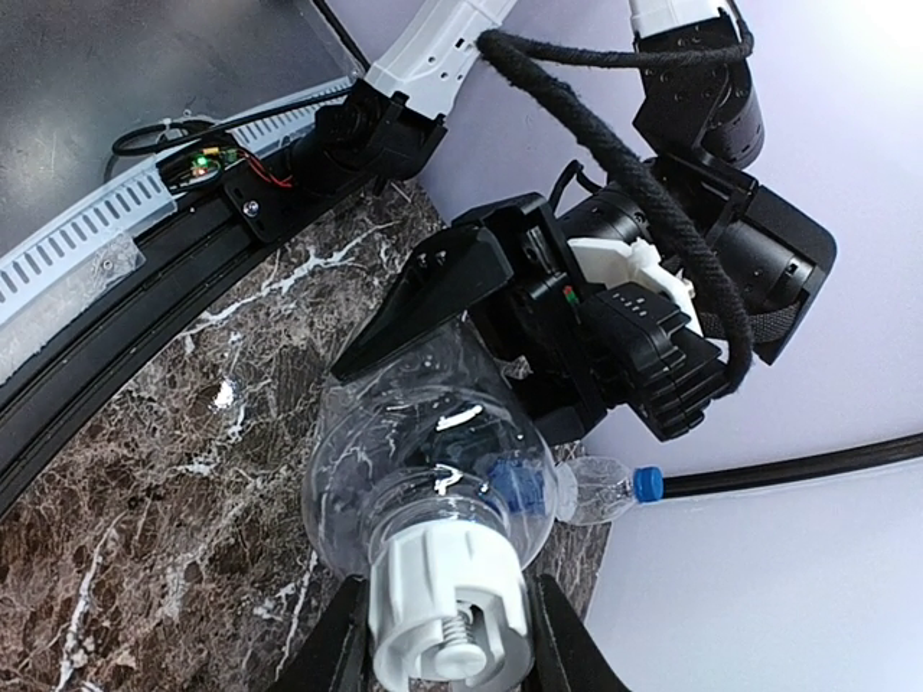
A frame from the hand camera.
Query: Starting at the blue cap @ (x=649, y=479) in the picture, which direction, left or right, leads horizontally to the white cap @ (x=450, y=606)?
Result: left
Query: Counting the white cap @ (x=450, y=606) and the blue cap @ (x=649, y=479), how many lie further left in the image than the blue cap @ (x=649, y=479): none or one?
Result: one
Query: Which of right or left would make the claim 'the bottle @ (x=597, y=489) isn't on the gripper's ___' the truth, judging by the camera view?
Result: left
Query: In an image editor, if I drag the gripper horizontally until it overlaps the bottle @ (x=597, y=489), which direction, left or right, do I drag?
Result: right
